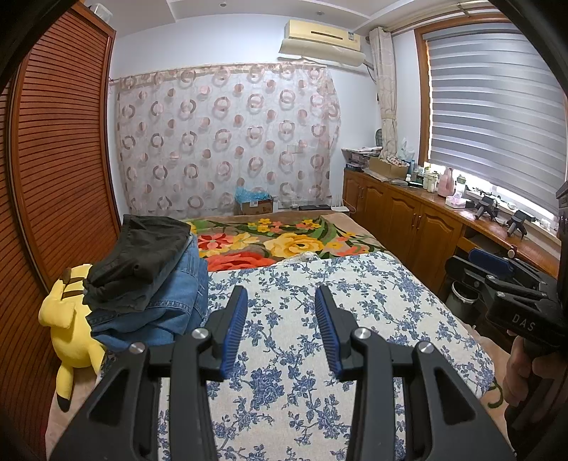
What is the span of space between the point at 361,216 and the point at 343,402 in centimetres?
208.5

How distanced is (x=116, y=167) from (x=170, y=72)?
3.527 ft

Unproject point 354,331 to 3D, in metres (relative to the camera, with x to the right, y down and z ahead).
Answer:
(0.028, 0.037, 0.075)

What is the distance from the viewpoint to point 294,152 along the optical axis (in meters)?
2.090

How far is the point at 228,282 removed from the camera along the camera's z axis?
0.463 meters

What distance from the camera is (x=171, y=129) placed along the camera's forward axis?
5.555 ft

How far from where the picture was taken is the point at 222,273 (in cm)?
49.2

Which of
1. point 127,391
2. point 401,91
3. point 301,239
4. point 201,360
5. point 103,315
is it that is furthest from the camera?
point 401,91

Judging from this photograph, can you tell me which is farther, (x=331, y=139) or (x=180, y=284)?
(x=331, y=139)

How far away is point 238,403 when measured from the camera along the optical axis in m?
0.221

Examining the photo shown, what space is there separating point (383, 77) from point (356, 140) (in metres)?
0.818

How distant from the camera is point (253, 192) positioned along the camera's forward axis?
2.135m

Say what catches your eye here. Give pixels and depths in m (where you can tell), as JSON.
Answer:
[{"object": "slatted wardrobe", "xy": [60, 177]}, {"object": "yellow plush toy", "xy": [71, 319]}, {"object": "bright flowered blanket", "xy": [284, 241], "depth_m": 1.243}, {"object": "blue-flowered white quilt", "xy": [291, 354], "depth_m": 0.301}]

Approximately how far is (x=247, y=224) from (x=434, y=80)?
83.28 inches

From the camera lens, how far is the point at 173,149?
1779mm

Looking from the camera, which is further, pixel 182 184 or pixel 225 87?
pixel 182 184

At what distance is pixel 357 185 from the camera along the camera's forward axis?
212.5 centimetres

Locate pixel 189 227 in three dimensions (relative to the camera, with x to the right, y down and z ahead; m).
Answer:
(-0.192, -0.017, 0.425)
